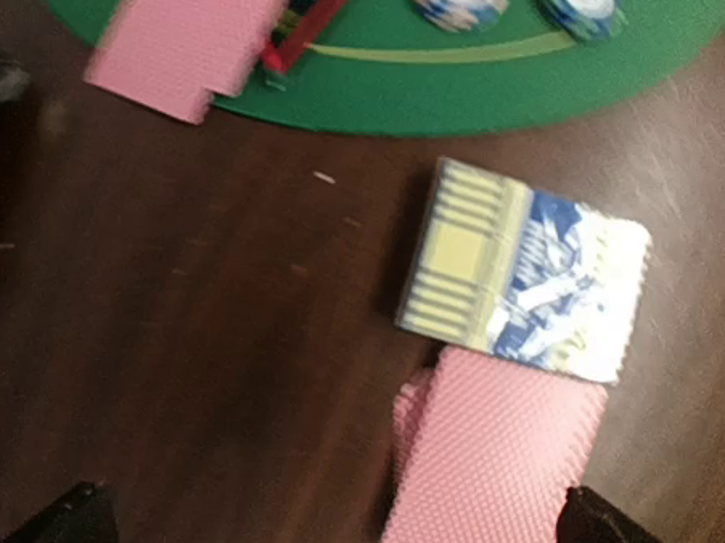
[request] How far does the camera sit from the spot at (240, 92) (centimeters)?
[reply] The depth is 21.7 centimeters.
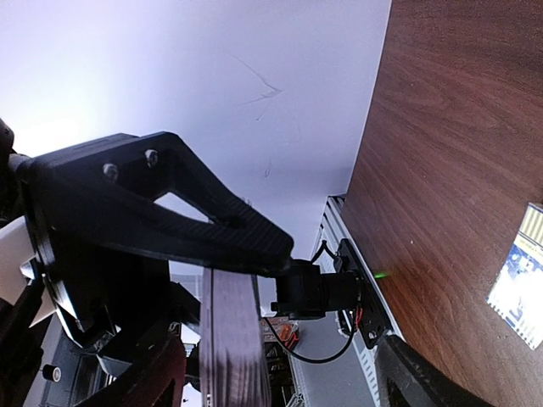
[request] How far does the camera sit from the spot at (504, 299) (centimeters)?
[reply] The depth is 16.8 centimeters.
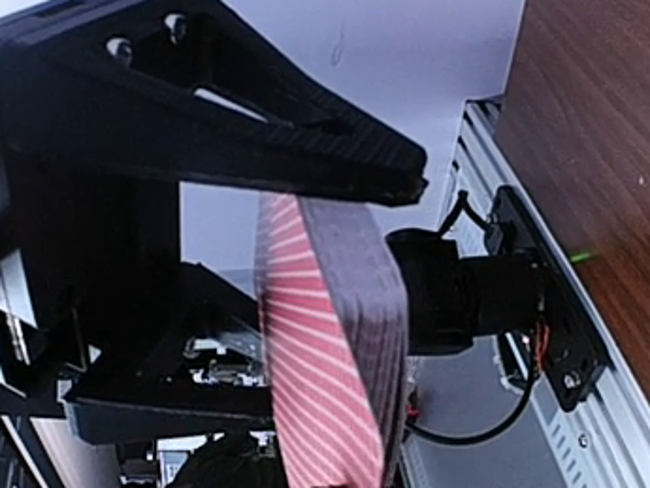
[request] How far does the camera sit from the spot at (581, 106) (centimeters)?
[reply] The depth is 41.9 centimeters.
